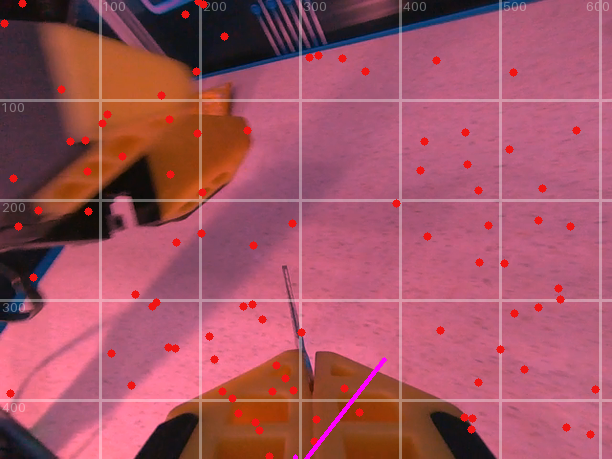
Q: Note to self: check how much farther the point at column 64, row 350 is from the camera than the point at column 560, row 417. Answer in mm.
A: 275 millimeters
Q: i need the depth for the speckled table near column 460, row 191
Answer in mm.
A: 377 millimeters
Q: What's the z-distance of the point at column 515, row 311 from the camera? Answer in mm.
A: 293 millimeters
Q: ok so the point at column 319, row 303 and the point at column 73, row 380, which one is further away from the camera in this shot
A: the point at column 73, row 380
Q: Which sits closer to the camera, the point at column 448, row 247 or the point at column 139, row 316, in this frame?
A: the point at column 448, row 247
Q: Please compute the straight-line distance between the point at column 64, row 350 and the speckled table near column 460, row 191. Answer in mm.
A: 556 millimeters
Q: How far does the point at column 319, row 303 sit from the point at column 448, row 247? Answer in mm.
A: 135 millimeters
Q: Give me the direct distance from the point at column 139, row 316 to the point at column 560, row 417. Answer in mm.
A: 460 millimeters
